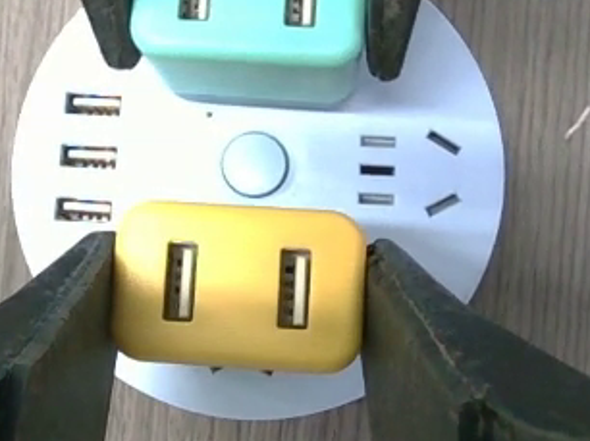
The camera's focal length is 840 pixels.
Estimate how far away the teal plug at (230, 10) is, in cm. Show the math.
True span ~ 3.9 cm
Edges: (132, 6), (363, 17)
Span in pixels = sqrt((363 - 132)**2 + (17 - 6)**2) = 231 px
Depth = focal length * true span / span in pixels = 840 * 3.9 / 231 = 14.2 cm
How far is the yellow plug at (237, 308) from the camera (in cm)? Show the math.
True span ~ 2.5 cm
Edges: (234, 366), (243, 207)
Span in pixels = sqrt((243 - 234)**2 + (366 - 207)**2) = 159 px
Depth = focal length * true span / span in pixels = 840 * 2.5 / 159 = 13.2 cm
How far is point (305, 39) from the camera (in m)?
0.139
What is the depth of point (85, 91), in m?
0.190
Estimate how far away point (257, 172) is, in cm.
18.4
